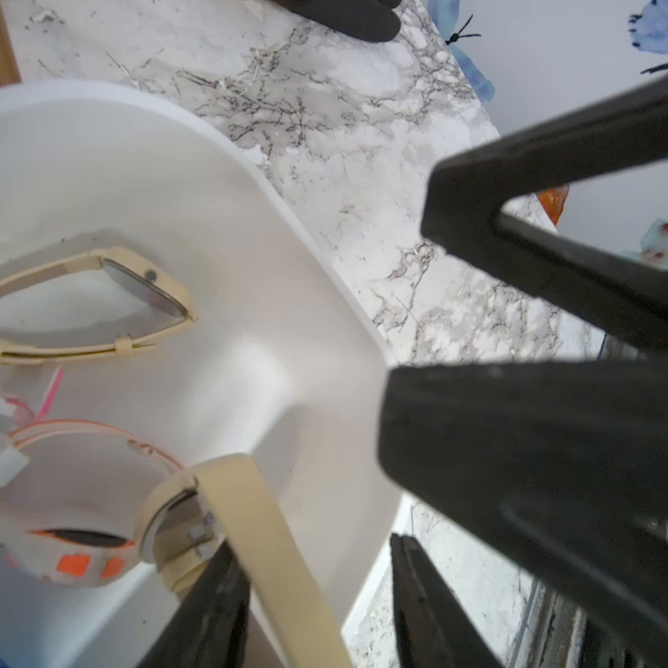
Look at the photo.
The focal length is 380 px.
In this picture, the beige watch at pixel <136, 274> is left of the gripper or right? left
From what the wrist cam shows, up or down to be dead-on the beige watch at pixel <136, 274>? up
